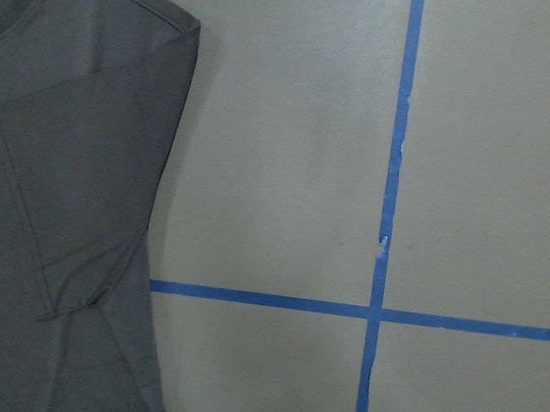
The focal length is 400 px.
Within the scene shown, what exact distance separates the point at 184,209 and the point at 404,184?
6.98 inches

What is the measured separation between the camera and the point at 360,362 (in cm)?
31.8

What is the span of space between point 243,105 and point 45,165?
6.56 inches

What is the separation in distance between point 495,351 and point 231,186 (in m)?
0.249

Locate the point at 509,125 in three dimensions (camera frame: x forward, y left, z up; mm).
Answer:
(313, -184, 62)

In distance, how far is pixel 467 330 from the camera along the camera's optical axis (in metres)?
0.316

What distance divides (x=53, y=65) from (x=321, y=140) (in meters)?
0.225

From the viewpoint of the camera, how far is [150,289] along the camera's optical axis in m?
0.322

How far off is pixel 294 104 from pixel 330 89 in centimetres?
3.1

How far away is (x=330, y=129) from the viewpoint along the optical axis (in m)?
0.317

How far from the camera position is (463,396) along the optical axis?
317mm

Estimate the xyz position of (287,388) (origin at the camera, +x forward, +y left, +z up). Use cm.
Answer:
(32.0, -0.9, -14.8)

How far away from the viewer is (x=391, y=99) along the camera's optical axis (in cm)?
31.6

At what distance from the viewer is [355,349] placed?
1.045 ft

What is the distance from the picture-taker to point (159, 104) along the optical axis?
32.0 centimetres

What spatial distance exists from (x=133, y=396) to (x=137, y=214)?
0.148 meters

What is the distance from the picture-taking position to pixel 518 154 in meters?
0.313

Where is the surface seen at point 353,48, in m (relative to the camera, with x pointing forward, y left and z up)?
(0.316, -0.062, 0.125)
